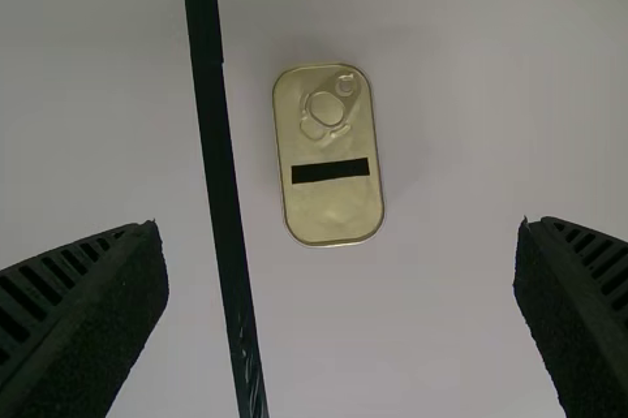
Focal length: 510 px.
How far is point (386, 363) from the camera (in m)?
0.331
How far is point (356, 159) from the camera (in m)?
0.285
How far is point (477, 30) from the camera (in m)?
0.340
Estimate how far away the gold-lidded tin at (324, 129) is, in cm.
27.9
